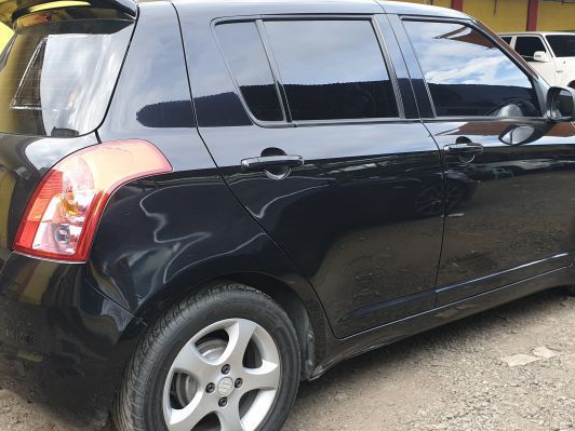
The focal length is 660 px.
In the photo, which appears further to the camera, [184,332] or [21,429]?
[21,429]

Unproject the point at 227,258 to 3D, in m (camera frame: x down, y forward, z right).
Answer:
(0.15, 2.29, -0.21)

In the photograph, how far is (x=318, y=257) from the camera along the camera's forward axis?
257 centimetres

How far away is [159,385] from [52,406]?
362 millimetres

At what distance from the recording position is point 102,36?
7.74 feet

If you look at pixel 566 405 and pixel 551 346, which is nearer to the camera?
pixel 566 405

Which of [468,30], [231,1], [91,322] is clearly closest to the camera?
[91,322]

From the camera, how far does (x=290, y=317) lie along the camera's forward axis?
2633mm

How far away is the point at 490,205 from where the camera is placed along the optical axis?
319cm

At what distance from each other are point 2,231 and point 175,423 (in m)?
0.87

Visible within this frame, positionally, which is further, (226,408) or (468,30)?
(468,30)

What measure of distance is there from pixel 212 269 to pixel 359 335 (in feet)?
2.80

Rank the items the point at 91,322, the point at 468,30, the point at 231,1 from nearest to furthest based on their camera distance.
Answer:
the point at 91,322 < the point at 231,1 < the point at 468,30

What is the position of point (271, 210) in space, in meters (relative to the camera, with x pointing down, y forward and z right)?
(-0.02, 2.42, -0.06)

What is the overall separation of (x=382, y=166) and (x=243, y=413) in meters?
1.14

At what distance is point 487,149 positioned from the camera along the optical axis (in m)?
3.15

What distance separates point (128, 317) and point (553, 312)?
2843mm

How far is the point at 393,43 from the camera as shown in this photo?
2982 millimetres

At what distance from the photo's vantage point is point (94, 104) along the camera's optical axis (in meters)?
2.22

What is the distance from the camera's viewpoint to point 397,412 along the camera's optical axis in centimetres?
288

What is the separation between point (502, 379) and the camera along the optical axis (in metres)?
3.15

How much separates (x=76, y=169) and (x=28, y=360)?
645 millimetres

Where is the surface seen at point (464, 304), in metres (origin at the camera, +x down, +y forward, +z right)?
(0.44, 3.23, 0.87)
